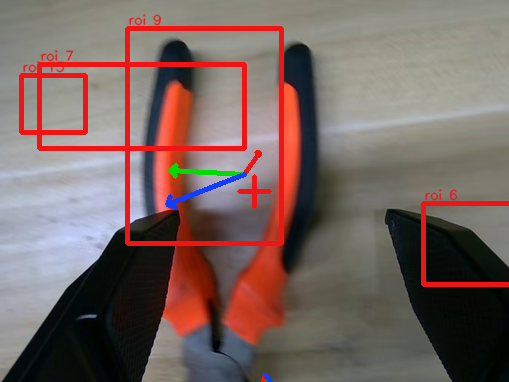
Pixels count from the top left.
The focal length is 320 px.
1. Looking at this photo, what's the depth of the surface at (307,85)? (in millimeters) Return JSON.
{"value_mm": 116}
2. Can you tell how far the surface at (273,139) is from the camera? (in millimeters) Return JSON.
{"value_mm": 126}
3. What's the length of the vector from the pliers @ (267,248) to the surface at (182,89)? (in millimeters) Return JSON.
{"value_mm": 69}
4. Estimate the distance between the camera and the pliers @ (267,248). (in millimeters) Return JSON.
{"value_mm": 113}
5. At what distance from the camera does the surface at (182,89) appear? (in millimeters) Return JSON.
{"value_mm": 122}
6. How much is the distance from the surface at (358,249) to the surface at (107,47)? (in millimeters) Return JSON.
{"value_mm": 136}
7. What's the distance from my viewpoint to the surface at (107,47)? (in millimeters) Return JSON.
{"value_mm": 136}
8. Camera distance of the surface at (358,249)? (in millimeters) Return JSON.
{"value_mm": 119}
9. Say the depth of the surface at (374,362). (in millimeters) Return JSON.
{"value_mm": 115}
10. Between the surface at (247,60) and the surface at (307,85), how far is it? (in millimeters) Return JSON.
{"value_mm": 30}
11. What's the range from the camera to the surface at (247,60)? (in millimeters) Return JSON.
{"value_mm": 130}
